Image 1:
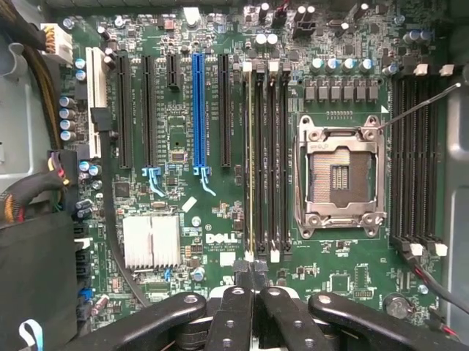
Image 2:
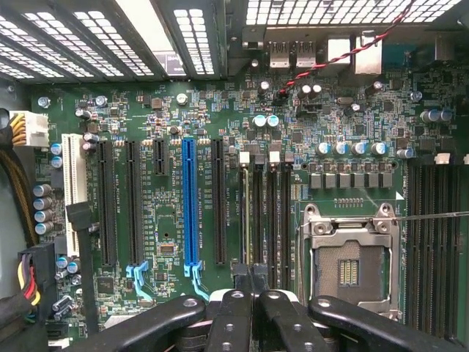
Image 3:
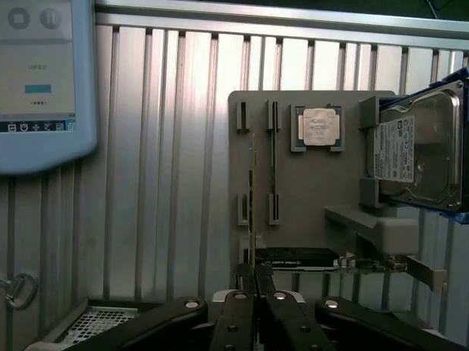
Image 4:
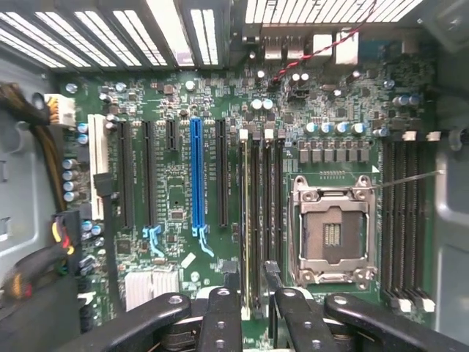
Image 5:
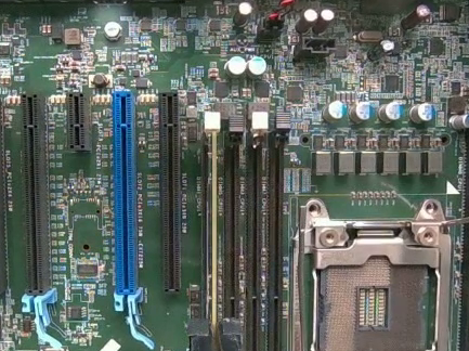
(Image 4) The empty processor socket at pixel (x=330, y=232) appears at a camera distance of 25.2 cm.
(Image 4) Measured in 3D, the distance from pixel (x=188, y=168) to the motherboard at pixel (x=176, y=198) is 2.8 cm.
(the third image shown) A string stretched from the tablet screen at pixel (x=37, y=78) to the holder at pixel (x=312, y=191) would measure 34.2 cm.
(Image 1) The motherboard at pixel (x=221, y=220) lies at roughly 24.5 cm from the camera.
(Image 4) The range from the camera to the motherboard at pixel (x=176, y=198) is 25.1 cm.
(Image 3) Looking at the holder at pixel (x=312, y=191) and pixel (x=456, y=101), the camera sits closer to pixel (x=456, y=101).
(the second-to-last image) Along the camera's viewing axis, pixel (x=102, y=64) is 22.7 cm out.
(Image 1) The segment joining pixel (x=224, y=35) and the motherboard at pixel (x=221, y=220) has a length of 15.4 cm.
